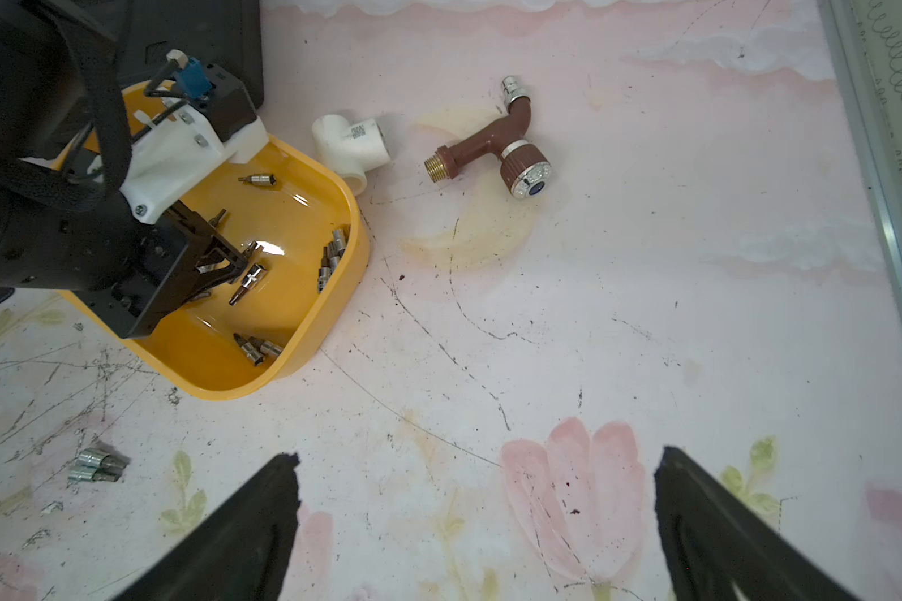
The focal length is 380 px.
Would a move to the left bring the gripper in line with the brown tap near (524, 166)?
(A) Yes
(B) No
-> (B) No
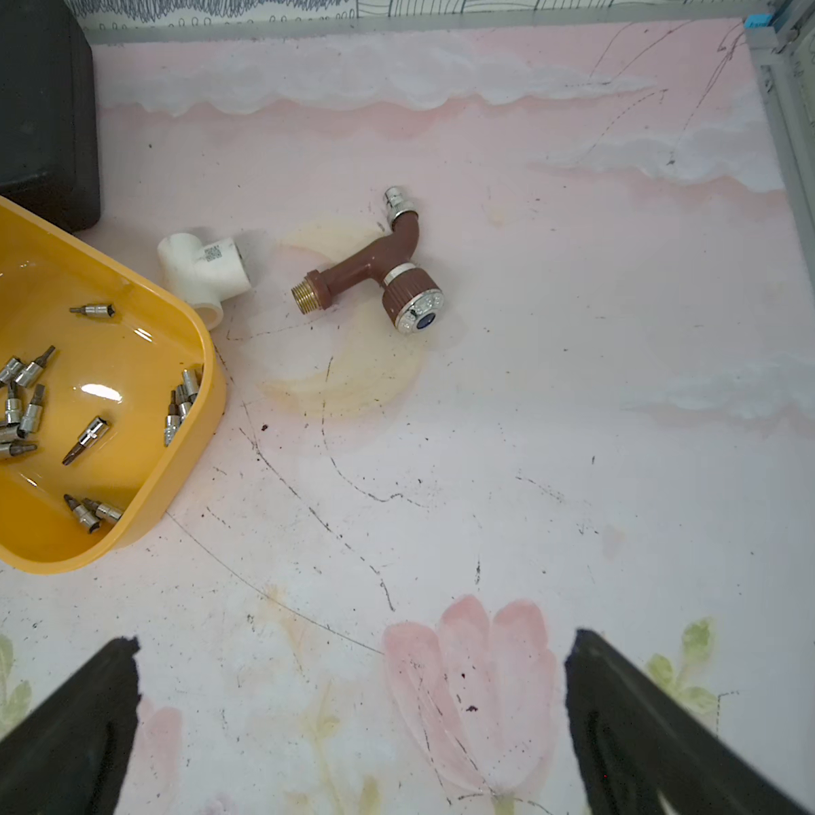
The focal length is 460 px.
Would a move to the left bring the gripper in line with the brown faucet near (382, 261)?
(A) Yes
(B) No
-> (B) No
